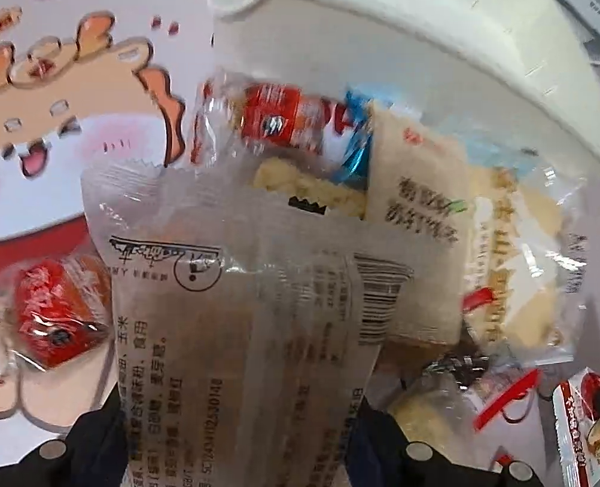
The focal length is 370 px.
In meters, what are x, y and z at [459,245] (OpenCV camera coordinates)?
(0.082, -0.001, 0.176)

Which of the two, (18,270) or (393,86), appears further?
(393,86)

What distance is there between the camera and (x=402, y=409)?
162 millimetres

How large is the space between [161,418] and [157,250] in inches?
1.76

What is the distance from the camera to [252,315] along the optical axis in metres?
0.086

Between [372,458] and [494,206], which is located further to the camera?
[494,206]

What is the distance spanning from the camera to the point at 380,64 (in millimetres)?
179

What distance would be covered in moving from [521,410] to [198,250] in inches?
10.07

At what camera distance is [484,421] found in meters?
0.185

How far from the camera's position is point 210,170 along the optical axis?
0.183 metres

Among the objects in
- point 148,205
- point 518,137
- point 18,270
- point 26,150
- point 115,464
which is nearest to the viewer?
point 115,464

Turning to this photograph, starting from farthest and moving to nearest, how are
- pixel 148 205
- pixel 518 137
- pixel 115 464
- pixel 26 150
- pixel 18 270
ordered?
pixel 518 137, pixel 26 150, pixel 18 270, pixel 148 205, pixel 115 464

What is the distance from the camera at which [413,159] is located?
177mm

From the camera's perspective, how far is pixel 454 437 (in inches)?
6.24

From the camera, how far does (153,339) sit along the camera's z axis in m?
0.082

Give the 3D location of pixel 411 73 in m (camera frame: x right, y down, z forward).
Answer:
(0.064, -0.093, 0.179)

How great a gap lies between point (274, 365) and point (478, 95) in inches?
7.28

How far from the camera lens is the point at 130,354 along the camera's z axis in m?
0.082

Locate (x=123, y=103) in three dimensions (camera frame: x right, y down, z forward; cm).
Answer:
(-9.9, -8.6, 18.8)

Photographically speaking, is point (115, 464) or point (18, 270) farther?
point (18, 270)

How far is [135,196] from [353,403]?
8.3 cm

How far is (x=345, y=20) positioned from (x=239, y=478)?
189 millimetres

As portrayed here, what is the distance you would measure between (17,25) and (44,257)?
0.201 meters
